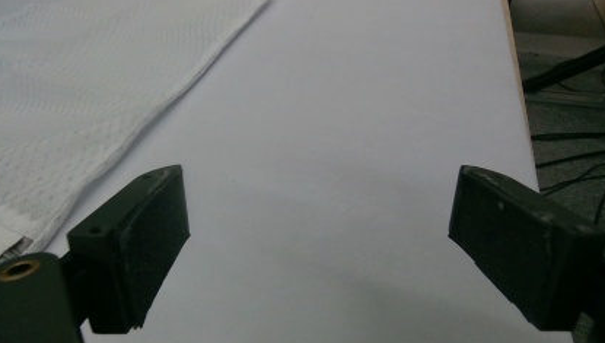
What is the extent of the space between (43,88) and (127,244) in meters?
0.283

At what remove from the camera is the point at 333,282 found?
0.137 meters

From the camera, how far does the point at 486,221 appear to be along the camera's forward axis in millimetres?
80

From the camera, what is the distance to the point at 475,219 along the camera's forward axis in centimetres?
8.3

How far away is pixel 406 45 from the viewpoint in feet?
0.806

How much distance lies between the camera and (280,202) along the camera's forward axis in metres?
0.167

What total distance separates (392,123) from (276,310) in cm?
12.6

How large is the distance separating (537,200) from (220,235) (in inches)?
5.15

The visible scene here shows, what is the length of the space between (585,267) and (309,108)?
0.557ft

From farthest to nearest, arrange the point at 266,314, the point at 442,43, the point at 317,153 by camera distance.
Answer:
the point at 442,43, the point at 317,153, the point at 266,314

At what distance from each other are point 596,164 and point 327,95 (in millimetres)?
1133

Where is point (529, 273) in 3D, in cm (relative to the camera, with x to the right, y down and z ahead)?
(4.9, 2.2, 6.7)

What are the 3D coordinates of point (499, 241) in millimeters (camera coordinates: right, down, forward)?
(47, 17, 75)

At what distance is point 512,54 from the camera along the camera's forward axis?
22.5 centimetres

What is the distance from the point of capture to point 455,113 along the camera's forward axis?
194 millimetres

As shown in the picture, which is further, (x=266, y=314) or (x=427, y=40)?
(x=427, y=40)

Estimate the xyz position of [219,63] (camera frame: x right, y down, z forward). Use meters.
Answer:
(-0.069, -0.089, 0.260)

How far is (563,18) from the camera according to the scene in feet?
4.130

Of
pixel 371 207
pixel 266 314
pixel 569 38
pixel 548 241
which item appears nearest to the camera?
pixel 548 241

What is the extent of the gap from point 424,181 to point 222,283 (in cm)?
11.2

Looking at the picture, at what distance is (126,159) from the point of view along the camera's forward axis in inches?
7.89

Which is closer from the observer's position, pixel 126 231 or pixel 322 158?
pixel 126 231
